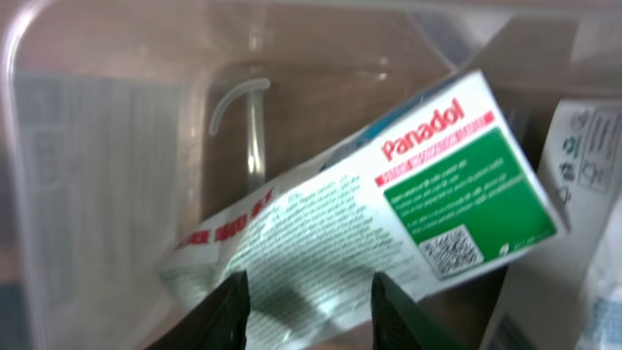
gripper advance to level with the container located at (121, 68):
7 cm
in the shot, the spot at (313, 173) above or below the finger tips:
above
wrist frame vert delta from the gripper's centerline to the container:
up by 5 cm
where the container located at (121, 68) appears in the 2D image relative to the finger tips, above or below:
above
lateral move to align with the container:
left by 8 cm
